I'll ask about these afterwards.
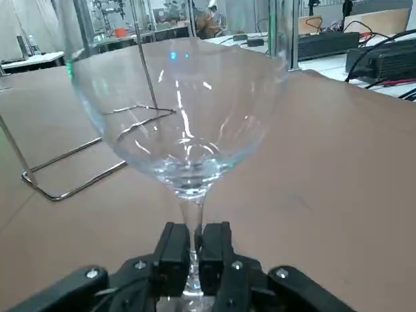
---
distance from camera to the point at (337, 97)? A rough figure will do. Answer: 478mm
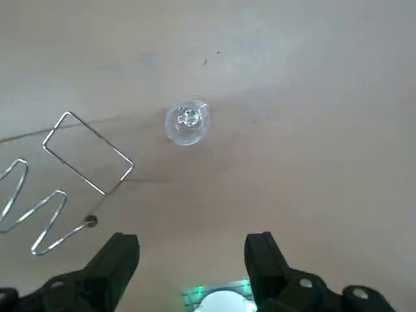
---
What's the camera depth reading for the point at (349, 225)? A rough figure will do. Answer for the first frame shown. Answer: 208mm
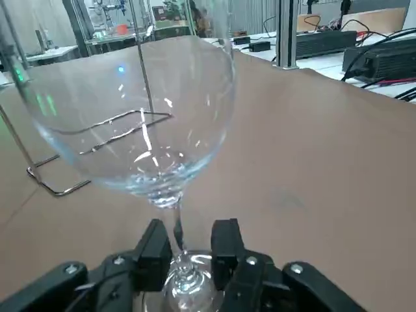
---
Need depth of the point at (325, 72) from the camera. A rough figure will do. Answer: 649mm
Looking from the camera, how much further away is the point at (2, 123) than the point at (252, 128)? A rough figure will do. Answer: 188mm
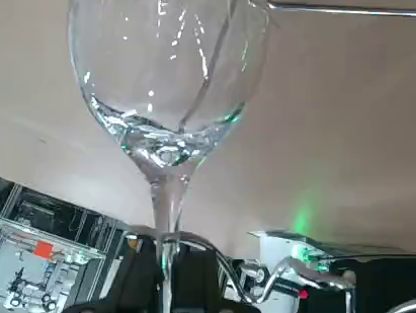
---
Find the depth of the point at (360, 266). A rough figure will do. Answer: 1085mm
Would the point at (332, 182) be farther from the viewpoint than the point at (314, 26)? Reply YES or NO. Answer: YES
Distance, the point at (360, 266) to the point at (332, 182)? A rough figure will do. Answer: 511mm
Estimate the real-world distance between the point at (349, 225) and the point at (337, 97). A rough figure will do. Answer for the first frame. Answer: 340mm
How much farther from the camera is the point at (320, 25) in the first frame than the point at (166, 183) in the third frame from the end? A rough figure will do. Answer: 911mm
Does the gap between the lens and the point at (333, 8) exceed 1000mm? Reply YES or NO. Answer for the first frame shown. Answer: YES
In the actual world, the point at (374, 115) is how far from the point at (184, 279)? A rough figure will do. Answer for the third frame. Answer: 375mm
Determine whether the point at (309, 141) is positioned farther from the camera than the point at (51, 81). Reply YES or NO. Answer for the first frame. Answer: NO
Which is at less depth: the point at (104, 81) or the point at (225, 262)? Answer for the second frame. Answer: The point at (104, 81)
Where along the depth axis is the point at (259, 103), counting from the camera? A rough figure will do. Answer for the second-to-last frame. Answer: 490mm
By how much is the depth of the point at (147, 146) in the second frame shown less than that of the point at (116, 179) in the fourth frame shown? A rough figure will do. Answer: 448mm
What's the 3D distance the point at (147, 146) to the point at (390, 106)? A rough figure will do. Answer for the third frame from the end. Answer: 568mm
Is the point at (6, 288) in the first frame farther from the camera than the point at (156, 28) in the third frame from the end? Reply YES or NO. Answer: NO
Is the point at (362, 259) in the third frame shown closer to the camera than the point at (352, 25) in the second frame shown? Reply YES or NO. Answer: YES
